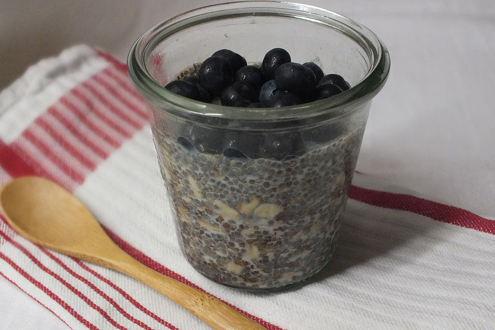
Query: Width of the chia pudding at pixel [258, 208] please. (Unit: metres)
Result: 0.064 metres
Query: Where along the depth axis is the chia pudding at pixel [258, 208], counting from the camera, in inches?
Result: 11.9 inches
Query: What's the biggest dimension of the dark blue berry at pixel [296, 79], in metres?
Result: 0.015 metres
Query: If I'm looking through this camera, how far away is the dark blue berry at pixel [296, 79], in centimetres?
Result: 29.9 centimetres
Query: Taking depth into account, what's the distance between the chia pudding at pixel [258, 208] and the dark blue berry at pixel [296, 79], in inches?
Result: 1.9 inches
